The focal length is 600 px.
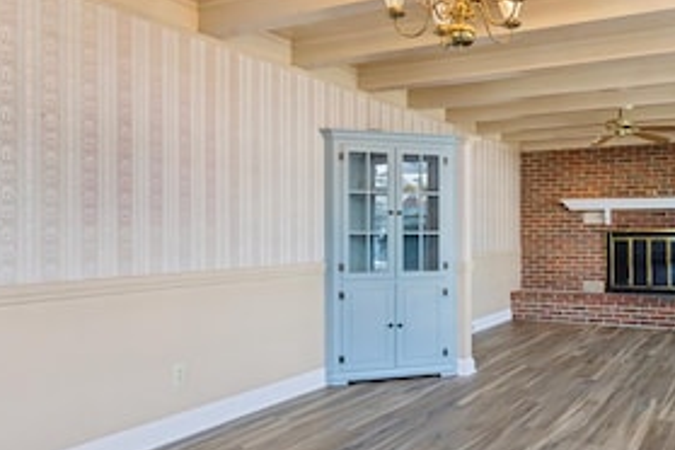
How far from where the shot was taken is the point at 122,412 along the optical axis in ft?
11.4

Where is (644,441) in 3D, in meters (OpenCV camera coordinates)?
(1.74, 1.23, 3.09)

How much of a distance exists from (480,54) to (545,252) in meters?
4.42

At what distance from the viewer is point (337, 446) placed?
3.39 meters

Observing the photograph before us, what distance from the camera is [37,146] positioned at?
10.5 ft

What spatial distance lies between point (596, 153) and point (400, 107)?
11.1 feet

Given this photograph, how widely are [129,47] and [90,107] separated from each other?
1.37 ft

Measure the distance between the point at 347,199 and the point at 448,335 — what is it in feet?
4.56

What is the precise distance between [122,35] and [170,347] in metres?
1.72

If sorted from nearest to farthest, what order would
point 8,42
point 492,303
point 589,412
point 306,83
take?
point 8,42 < point 589,412 < point 306,83 < point 492,303

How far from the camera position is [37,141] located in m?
3.19

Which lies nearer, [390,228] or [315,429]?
[315,429]

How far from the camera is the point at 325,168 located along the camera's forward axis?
4753 millimetres

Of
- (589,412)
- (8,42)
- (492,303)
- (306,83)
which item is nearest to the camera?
(8,42)

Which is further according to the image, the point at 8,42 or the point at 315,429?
the point at 315,429

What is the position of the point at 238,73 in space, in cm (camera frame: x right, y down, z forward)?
(-57, -96, 411)

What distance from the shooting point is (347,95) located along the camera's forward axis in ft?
16.2

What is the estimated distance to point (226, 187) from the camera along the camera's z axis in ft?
13.3

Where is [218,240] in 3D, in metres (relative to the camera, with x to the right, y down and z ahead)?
(-0.67, 0.10, 4.03)

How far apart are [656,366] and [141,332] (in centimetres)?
405

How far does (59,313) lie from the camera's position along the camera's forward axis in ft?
10.7

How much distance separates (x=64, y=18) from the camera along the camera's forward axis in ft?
10.8
